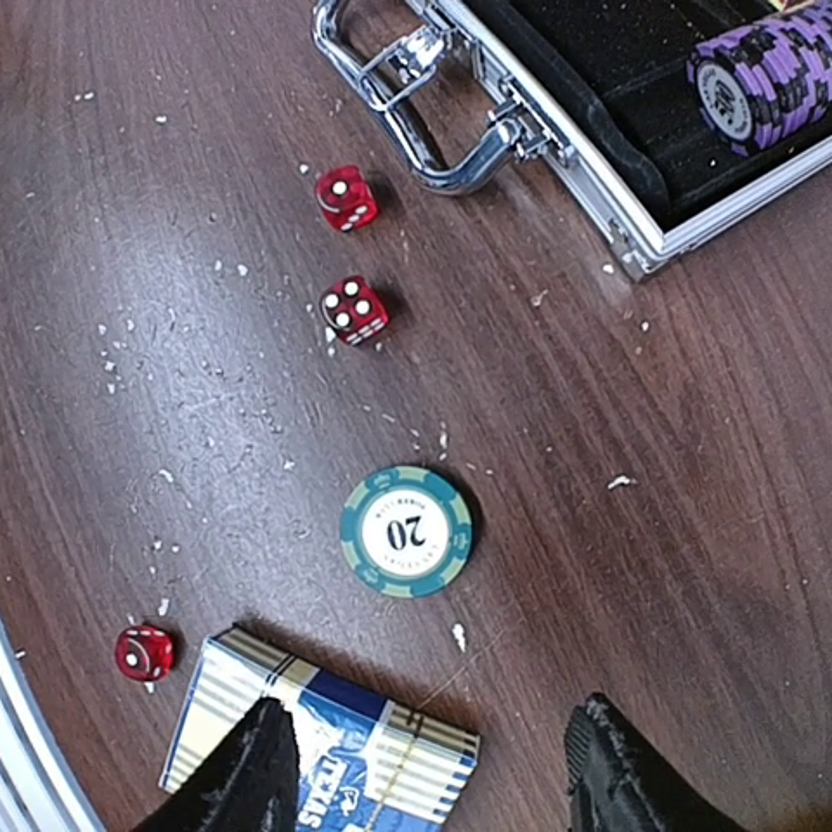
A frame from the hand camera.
What is the Euclidean distance between the blue-and-tan card box seen at (387, 767) and the case handle seen at (415, 56)?
A) 34.7 centimeters
B) 22.2 centimeters
B
Set the gripper width for the red die seen at (345, 195): how wide is it?
1.6 centimeters
I want to know how far the blue-and-tan card box seen at (387, 767) is from the camera.
A) 3.3 centimeters
B) 5.5 centimeters
C) 9.2 centimeters
D) 15.4 centimeters
D
